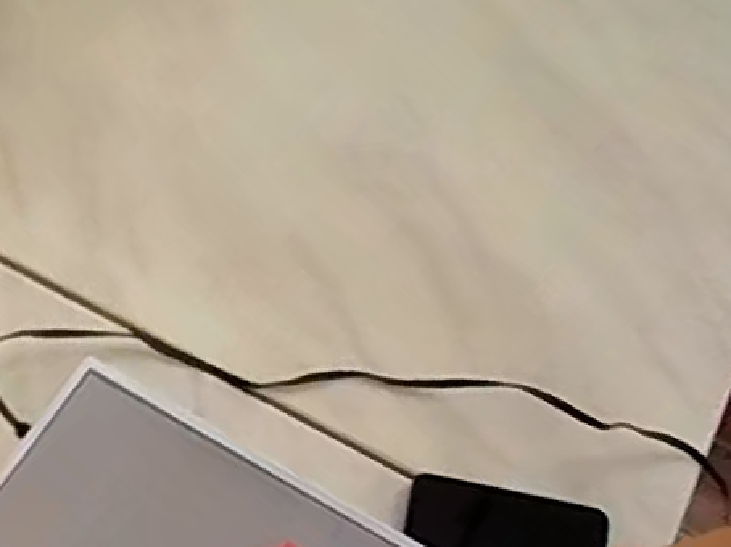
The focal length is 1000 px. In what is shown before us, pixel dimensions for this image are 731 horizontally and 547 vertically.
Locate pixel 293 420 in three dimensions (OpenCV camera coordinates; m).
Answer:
(-0.055, 0.112, 0.772)

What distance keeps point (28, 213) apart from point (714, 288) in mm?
591

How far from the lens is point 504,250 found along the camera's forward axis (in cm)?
84.0

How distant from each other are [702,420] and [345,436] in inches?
10.89

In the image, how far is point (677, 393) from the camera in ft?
2.563

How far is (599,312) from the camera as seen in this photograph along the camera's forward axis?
79.1cm

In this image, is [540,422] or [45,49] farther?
[45,49]

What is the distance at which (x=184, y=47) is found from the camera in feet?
2.988

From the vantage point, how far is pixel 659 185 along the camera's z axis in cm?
83.1

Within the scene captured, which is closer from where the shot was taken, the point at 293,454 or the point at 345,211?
the point at 293,454

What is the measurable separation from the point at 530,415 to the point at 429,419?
77 millimetres

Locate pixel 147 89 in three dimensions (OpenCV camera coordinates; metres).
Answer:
(-0.195, -0.165, 0.889)

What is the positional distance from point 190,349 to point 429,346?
18.9 centimetres

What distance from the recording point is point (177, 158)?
86.3 centimetres

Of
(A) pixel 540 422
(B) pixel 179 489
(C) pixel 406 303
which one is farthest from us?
(C) pixel 406 303

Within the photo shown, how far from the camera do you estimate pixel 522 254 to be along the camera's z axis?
0.836 meters

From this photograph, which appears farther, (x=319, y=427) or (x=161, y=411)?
(x=319, y=427)

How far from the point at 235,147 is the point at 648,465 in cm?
43.1

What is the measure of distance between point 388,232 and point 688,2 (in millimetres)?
487

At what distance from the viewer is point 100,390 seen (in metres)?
0.627

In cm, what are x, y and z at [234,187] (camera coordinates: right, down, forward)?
(-11.3, -7.4, 86.1)

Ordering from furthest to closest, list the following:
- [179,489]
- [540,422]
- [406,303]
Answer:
[406,303], [540,422], [179,489]

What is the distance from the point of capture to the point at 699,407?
30.78 inches
